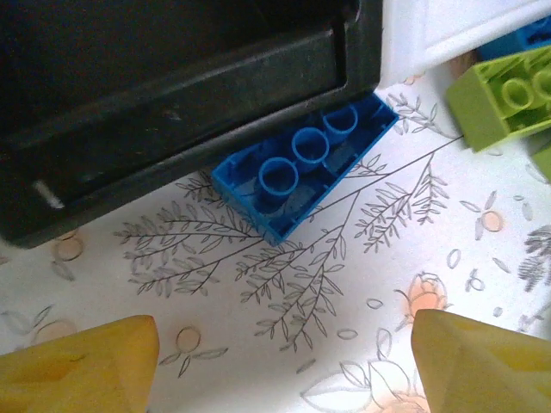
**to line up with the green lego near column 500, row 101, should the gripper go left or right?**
Right.

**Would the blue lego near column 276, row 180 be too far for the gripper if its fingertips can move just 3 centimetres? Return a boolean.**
True

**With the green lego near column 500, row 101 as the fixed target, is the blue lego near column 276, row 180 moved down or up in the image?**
Up.

